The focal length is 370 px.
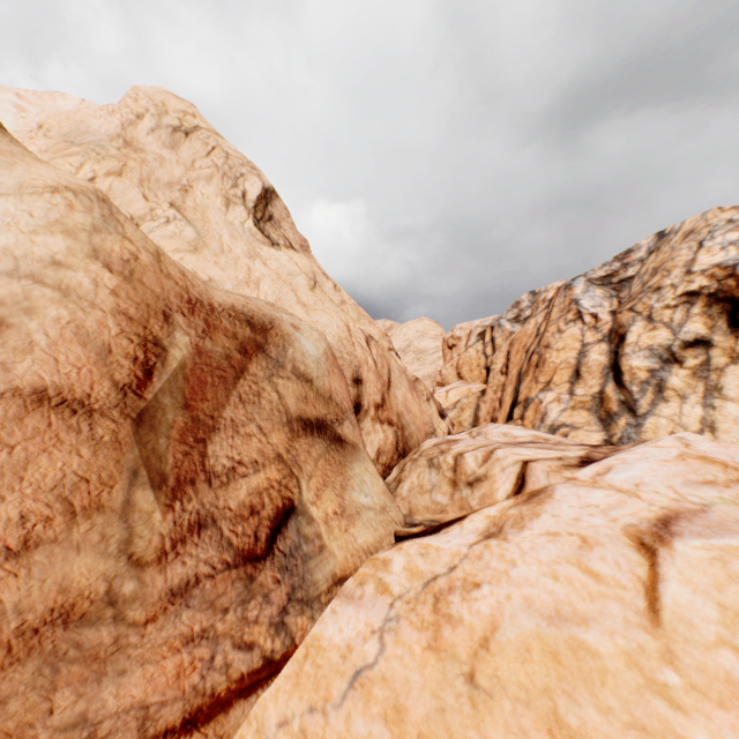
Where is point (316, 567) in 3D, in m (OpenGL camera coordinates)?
(-0.74, -2.78, -5.18)

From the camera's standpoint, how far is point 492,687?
3.45 m

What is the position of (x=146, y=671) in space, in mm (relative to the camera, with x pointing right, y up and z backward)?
(-2213, -2991, -3660)

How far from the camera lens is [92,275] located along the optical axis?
401 centimetres

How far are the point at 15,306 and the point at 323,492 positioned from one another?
4.51m

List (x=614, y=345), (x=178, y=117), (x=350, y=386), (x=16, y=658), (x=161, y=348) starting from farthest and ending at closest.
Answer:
(x=614, y=345) > (x=178, y=117) > (x=350, y=386) > (x=161, y=348) > (x=16, y=658)

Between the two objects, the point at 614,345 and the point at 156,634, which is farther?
the point at 614,345

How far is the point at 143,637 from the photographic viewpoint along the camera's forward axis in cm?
363

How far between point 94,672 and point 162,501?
5.06ft

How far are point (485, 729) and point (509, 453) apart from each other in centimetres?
394

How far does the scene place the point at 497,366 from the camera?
89.1ft

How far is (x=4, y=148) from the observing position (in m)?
4.72

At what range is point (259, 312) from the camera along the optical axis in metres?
6.62

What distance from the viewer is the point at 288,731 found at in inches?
158

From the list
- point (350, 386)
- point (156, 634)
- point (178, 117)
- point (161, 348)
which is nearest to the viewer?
point (156, 634)

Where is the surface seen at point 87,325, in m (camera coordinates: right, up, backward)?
(-2.89, 0.45, -3.78)

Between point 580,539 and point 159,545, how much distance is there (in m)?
4.44

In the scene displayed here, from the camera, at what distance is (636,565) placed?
3.66 meters

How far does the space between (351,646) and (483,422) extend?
22772mm

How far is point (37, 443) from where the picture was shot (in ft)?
10.8

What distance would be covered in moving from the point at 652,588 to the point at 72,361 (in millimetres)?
5959

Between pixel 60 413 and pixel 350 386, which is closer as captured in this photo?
pixel 60 413
